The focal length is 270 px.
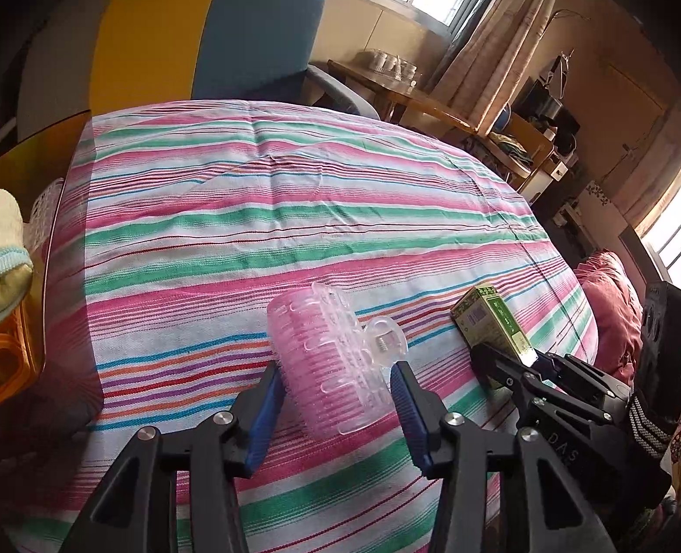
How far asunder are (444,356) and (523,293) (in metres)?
0.18

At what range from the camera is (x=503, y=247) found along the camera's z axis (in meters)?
0.31

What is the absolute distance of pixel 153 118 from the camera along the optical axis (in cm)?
23.2

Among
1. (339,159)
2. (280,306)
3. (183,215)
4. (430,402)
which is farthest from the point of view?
(339,159)

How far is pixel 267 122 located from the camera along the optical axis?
0.29 metres

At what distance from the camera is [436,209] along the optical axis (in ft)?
0.97

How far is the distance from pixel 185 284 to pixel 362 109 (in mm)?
576

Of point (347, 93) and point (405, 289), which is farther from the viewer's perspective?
point (347, 93)

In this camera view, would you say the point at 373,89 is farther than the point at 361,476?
Yes

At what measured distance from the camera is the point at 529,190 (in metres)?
1.62

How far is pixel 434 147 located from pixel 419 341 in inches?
17.51

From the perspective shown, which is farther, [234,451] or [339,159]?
[339,159]

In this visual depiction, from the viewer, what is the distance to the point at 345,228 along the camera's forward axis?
0.21m

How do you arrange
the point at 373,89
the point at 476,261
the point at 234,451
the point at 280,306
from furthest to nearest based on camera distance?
1. the point at 373,89
2. the point at 476,261
3. the point at 280,306
4. the point at 234,451

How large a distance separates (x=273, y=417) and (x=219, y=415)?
24 millimetres

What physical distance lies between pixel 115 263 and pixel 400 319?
189 mm

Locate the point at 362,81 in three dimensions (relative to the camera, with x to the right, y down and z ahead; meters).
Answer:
(0.076, -0.674, 0.743)

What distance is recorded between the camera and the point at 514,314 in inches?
8.64

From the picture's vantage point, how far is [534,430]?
60 millimetres

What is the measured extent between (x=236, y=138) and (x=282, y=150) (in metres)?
0.06

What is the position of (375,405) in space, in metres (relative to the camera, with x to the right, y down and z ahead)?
(0.014, 0.052, 0.099)

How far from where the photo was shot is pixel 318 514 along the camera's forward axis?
3.26 inches

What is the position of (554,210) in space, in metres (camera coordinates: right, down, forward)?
(1.853, -0.615, 1.731)
